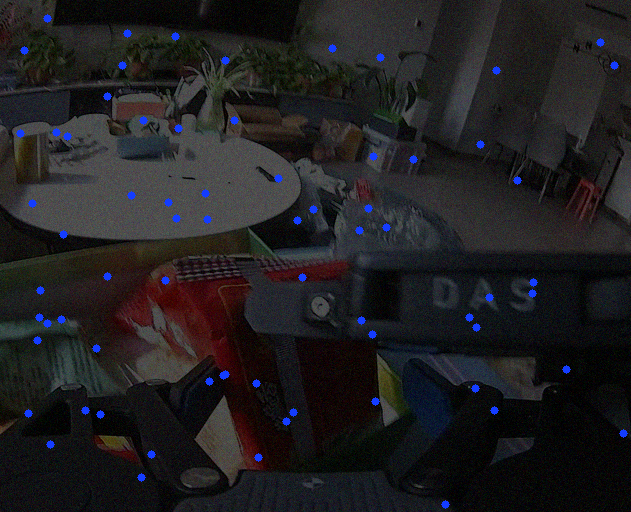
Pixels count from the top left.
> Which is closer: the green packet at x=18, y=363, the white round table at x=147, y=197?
The green packet
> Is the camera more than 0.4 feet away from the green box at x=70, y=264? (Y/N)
Y
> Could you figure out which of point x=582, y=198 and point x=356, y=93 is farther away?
Point x=582, y=198
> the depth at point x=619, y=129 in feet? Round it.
Approx. 14 feet
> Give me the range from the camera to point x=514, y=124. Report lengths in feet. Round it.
Approx. 12 feet
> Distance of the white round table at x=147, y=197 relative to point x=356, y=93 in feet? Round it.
Approx. 8 feet
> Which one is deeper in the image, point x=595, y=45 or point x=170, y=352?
Point x=595, y=45
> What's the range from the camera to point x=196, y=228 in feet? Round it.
Approx. 2 feet
